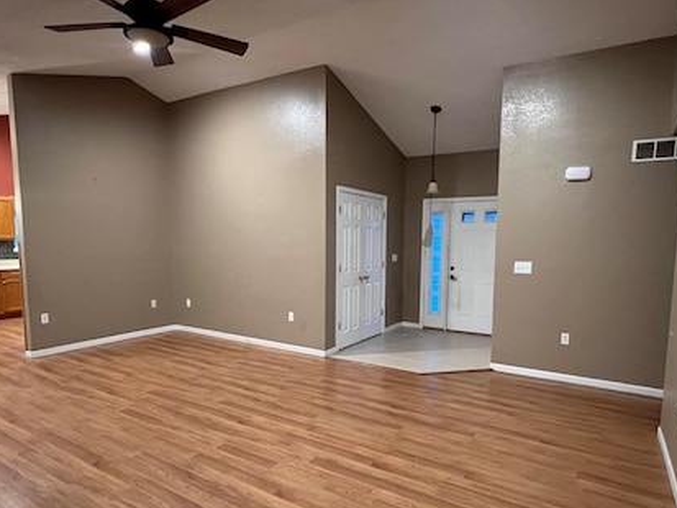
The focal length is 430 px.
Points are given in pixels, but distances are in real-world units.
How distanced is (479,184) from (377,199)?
1.55 meters

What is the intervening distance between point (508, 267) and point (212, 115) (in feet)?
14.1

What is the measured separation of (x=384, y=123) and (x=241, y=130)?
1917mm

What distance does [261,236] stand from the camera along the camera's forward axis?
5565mm

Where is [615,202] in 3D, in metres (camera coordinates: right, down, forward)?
(2.57, -0.47, 3.86)

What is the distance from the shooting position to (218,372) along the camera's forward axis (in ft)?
14.8

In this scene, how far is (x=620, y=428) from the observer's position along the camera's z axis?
10.1 feet

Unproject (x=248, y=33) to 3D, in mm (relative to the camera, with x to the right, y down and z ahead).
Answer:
(-838, -2078, 4290)

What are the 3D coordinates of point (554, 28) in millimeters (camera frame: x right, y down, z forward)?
(1904, -1952, 3797)

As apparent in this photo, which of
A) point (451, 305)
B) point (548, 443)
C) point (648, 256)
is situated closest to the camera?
point (548, 443)

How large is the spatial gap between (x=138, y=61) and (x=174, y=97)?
1.16 meters

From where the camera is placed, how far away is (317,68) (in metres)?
4.99

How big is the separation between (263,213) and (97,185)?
2172 millimetres

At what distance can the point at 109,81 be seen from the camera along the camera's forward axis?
229 inches

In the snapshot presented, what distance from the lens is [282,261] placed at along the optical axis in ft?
17.6

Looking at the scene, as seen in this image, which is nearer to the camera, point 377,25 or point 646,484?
point 646,484

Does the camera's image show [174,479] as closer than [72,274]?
Yes

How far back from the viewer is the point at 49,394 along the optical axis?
3937 millimetres

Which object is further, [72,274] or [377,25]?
[72,274]

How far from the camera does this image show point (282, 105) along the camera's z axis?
5298 millimetres

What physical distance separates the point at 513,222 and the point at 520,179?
432 mm

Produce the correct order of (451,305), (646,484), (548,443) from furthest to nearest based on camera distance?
(451,305)
(548,443)
(646,484)

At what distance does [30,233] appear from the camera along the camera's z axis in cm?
515
